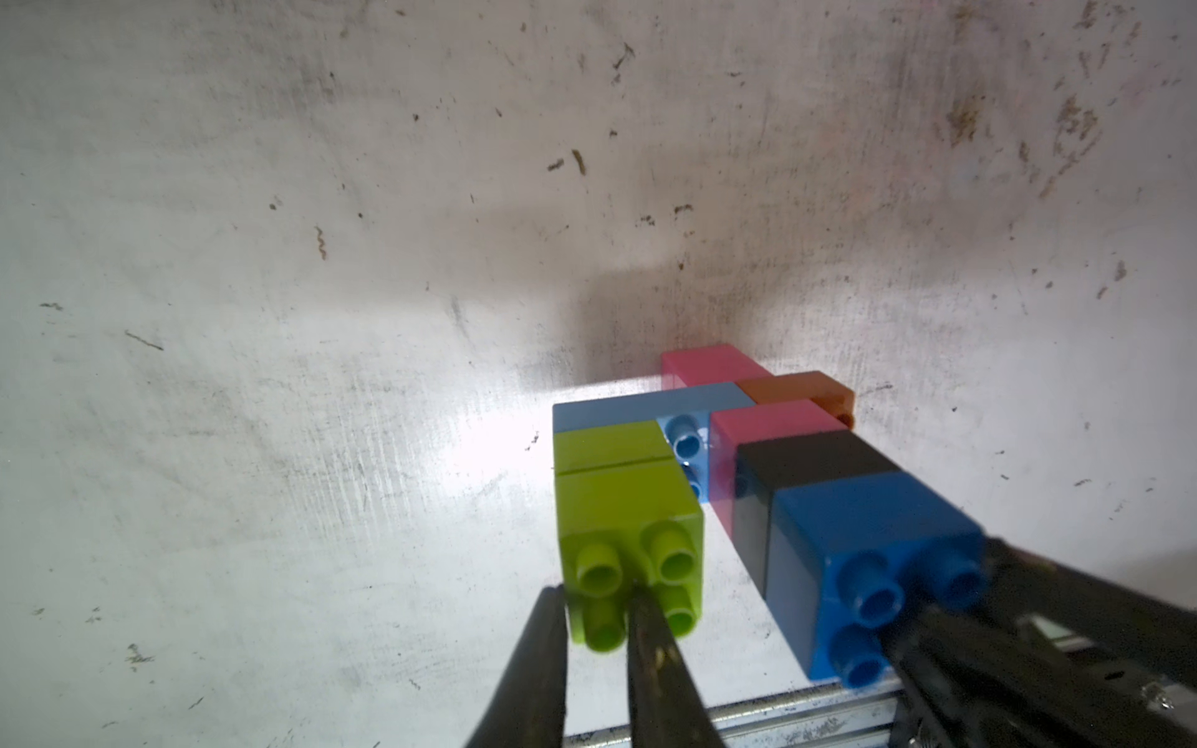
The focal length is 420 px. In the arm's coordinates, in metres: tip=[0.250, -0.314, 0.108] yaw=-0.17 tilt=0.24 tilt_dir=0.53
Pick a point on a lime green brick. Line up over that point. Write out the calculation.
Lime green brick: at (629, 442)
Going straight down, the gripper lands at: (596, 609)
Offset right in the picture ≈ 0.014 m
Offset up in the picture ≈ 0.026 m
Picture right, in the arm's axes = (cos(yaw), sin(yaw)) = (cos(-0.17), sin(-0.17)) = (0.986, -0.169)
Picture up, in the arm's axes = (-sin(yaw), cos(yaw)) = (0.169, 0.986)
Move = offset right × picture right + offset up × picture up = 0.014 × (0.986, -0.169) + 0.026 × (0.169, 0.986) = (0.018, 0.023) m
Goal = tip + move = (0.250, -0.314) + (0.018, 0.023) = (0.268, -0.291) m
Distance to move = √(0.018² + 0.023²) = 0.029 m
Lined up already (within 0.02 m)? 0.029 ≥ 0.02, so no
